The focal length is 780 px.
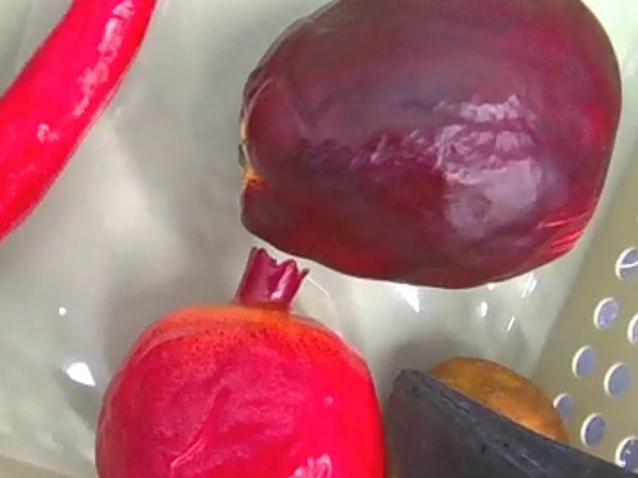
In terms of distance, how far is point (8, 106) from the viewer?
187 millimetres

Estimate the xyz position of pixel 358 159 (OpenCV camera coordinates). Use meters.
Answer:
(0.007, -0.016, 0.167)

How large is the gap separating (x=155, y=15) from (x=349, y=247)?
89 mm

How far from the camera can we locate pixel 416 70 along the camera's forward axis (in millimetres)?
166

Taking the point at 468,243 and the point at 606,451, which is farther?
the point at 606,451

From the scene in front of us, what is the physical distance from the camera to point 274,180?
17.7cm

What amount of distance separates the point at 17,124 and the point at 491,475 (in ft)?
0.458

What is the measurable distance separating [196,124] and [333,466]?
10.2 cm

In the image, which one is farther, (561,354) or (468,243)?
(561,354)

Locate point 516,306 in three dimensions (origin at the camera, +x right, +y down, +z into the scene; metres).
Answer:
(0.057, 0.021, 0.246)

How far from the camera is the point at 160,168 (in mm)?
220

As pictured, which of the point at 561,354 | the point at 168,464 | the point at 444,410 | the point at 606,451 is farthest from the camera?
the point at 561,354

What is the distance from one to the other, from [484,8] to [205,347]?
94 millimetres

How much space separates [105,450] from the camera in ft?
0.601

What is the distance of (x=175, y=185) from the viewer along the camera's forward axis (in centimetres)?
22.2

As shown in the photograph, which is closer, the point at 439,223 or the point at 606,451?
the point at 439,223

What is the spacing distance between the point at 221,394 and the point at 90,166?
0.083 m

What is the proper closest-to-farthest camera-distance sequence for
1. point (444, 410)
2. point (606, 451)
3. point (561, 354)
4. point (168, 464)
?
point (444, 410) → point (168, 464) → point (606, 451) → point (561, 354)

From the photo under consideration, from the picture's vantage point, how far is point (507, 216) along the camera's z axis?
0.173 m

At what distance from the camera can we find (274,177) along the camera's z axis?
0.176m

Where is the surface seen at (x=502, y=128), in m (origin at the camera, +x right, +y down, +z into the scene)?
(0.036, -0.022, 0.168)

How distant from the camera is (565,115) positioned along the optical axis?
172 millimetres

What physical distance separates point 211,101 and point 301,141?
2.37 inches
